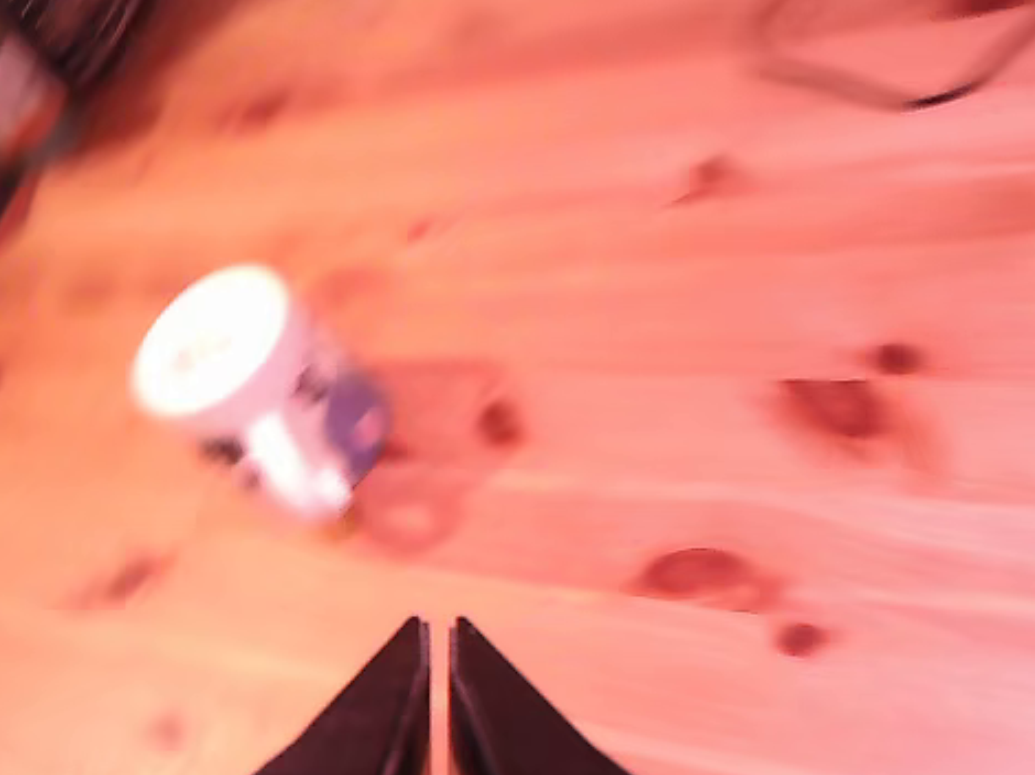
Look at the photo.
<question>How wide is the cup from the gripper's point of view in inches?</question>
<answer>I'd say 2.8 inches.</answer>
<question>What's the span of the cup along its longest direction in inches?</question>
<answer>I make the cup about 4.3 inches.</answer>
